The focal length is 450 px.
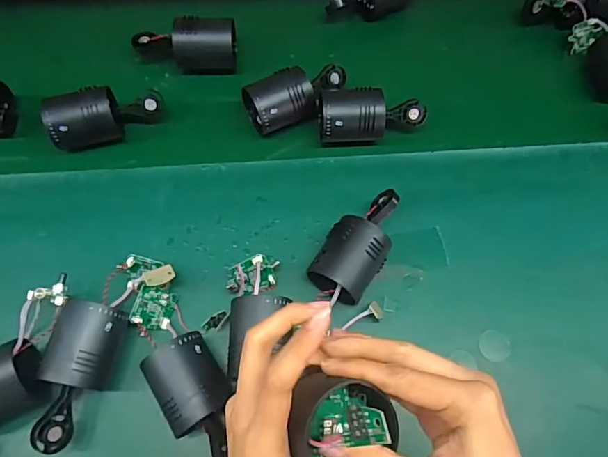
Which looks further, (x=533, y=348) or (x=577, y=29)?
(x=577, y=29)

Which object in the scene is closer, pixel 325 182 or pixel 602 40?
pixel 325 182

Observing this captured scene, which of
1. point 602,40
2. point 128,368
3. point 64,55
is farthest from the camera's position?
point 64,55

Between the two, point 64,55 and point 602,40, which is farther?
point 64,55

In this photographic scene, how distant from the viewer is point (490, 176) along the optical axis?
48.8 centimetres

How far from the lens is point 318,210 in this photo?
46.4 cm

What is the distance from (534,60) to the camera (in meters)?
0.60

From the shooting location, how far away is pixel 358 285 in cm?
39.3

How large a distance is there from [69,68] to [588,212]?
40.43 inches

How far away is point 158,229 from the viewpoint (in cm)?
46.8

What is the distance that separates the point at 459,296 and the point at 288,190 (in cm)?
20.1

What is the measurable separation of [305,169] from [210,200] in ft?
0.35

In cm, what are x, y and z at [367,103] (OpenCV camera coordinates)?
(6.7, -13.0, 47.0)

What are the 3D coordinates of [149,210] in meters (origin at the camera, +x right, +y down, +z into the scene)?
(-0.163, -0.019, 0.474)

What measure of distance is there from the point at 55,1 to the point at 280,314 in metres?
0.98

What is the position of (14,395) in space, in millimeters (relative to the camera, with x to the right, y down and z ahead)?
(-221, 127, 344)

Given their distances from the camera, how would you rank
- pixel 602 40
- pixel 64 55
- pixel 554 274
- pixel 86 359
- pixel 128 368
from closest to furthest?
pixel 86 359
pixel 128 368
pixel 554 274
pixel 602 40
pixel 64 55

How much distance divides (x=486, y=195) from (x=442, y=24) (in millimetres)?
414

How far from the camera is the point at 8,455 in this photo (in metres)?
0.37

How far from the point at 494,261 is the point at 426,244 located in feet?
0.24

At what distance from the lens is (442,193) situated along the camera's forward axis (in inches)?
18.64

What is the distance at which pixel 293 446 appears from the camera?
0.750ft

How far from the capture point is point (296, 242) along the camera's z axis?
451 millimetres
